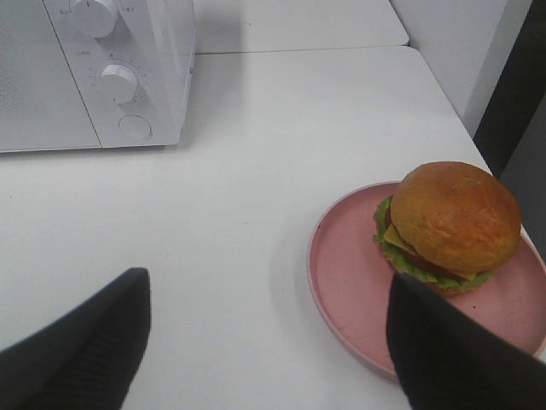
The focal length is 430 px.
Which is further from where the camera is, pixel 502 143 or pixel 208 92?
pixel 502 143

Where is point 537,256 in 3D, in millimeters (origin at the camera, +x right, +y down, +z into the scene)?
(236, 60, 385)

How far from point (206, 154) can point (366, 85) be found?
0.257 meters

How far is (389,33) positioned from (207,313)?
558 mm

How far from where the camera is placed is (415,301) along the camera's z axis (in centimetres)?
10.2

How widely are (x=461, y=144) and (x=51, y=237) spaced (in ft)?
1.564

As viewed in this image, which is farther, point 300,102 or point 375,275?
point 300,102

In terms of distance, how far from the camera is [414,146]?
52.6 centimetres

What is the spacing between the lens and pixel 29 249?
0.433m

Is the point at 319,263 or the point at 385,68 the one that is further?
the point at 385,68

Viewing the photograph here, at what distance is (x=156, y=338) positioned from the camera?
0.367 meters

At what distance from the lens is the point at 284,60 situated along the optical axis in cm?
66.7

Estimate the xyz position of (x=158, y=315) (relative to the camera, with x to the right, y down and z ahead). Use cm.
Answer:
(-10.2, 11.2, 38.2)

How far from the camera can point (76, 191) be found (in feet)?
1.595

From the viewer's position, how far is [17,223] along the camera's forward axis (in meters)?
0.457

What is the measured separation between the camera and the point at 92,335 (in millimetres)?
82

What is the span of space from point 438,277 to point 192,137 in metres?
0.335

